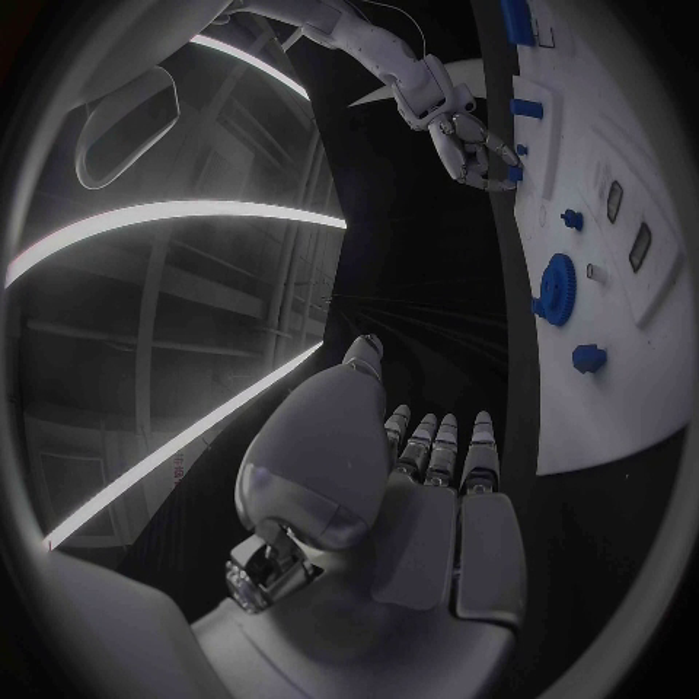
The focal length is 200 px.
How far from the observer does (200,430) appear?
3.802ft

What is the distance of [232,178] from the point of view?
162.8cm

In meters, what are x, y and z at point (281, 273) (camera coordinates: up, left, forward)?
(0.752, 0.864, 2.270)

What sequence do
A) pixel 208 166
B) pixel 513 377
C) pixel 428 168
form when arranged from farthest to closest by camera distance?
pixel 208 166, pixel 428 168, pixel 513 377

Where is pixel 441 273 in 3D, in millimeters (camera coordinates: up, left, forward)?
(386, -550, 1138)

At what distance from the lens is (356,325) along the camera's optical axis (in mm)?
1300

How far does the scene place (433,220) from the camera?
1.238 m

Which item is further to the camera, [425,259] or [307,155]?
[307,155]

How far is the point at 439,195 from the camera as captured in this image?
111.5cm

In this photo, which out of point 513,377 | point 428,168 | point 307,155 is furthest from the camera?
point 307,155

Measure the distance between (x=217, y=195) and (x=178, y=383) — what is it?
5.435ft

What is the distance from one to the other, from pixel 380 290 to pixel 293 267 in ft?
4.825

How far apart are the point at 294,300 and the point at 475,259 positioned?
6.827 feet

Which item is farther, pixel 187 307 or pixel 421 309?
pixel 187 307

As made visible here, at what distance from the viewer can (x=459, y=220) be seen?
112.0cm

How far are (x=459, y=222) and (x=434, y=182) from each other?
264mm

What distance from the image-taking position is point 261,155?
1808 mm

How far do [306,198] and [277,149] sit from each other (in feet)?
2.210

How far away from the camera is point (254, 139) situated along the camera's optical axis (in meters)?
1.637

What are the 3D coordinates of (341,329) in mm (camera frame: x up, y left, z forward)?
(115, 81, 1381)

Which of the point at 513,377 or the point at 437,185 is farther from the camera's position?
the point at 437,185

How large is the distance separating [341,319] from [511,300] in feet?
3.851

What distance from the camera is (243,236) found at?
199.5 cm
